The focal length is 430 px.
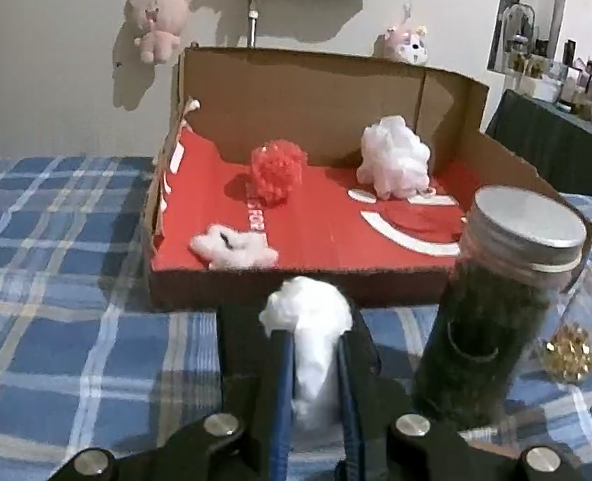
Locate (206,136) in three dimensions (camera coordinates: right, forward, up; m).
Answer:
(-0.103, 0.476, 0.119)

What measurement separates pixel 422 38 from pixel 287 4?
1.442ft

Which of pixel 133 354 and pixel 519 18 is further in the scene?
pixel 519 18

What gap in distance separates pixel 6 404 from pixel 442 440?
9.02 inches

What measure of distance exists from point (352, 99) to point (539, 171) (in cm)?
97.9

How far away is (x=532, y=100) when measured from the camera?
3.998 ft

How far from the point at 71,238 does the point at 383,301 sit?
0.862 ft

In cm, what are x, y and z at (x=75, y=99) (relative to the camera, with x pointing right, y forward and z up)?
(-72.7, 121.7, 45.8)

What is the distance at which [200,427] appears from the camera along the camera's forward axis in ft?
0.26

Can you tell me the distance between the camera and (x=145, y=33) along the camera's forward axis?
1068 millimetres

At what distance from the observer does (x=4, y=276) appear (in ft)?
0.91

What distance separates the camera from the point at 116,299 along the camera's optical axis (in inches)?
10.97

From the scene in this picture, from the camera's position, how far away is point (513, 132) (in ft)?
4.25

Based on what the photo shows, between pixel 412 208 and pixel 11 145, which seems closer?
pixel 412 208

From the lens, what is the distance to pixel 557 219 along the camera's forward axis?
0.17m

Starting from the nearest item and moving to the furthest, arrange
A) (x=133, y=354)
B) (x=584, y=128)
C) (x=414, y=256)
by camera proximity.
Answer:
(x=133, y=354)
(x=414, y=256)
(x=584, y=128)

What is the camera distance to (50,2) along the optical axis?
1.03 m

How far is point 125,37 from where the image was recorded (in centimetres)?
113.9

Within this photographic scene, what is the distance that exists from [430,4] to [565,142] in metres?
0.61

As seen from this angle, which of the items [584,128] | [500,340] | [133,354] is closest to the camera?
[500,340]

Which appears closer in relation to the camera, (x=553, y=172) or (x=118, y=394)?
(x=118, y=394)

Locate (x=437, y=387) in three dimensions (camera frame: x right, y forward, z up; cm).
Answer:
(7.5, 21.1, -7.9)

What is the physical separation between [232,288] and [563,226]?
19.4 centimetres
